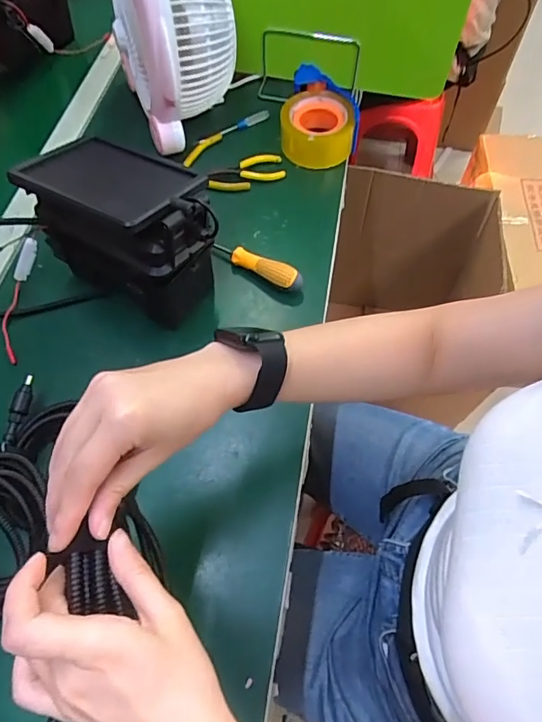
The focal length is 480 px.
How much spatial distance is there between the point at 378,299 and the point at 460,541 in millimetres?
1068

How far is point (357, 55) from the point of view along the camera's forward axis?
685 mm

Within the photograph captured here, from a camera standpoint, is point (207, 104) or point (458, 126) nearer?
point (207, 104)

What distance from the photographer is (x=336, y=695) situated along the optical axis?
0.52 m

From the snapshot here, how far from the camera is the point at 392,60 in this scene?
2.352ft

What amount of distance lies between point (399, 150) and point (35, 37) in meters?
1.15

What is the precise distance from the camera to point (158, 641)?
24.9 cm

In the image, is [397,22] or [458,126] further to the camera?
[458,126]

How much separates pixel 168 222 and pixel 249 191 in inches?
9.83

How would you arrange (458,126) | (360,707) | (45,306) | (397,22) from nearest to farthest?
(360,707)
(45,306)
(397,22)
(458,126)

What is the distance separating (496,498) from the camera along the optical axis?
0.896 ft

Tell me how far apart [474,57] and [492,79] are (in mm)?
171

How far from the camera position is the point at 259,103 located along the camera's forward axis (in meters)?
0.72

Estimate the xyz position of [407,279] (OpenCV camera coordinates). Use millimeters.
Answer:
(353, -211, 1234)

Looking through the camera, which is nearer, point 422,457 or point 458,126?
point 422,457

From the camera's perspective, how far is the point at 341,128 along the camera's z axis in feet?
2.18

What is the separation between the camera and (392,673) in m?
0.46

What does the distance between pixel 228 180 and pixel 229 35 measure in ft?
0.56

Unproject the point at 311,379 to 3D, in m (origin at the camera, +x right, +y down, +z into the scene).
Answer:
(0.032, 0.015, 0.371)

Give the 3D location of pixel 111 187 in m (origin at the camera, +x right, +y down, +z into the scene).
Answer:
(-0.154, -0.168, 0.467)

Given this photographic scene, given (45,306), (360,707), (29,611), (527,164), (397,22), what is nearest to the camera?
(29,611)

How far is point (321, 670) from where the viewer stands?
0.53 meters

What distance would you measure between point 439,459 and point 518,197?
89.3cm
